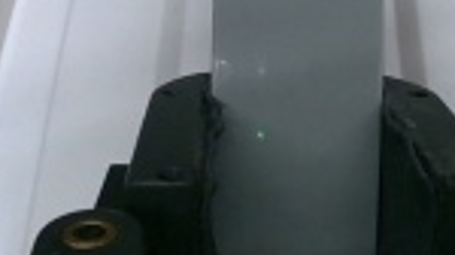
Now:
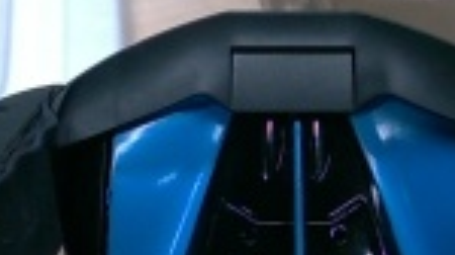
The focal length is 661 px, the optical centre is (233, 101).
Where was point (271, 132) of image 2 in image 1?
out of view
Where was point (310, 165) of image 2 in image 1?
out of view
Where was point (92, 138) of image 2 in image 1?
moved
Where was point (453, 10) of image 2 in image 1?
out of view
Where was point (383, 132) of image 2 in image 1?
out of view
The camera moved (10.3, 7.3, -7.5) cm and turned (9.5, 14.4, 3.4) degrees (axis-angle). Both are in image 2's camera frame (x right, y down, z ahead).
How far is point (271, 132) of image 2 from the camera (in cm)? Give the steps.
Match in image 1: out of view, so can't triangulate
Depth ≈ 8.5 cm
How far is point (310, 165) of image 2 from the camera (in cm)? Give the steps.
Match in image 1: out of view, so can't triangulate
Depth ≈ 8.4 cm
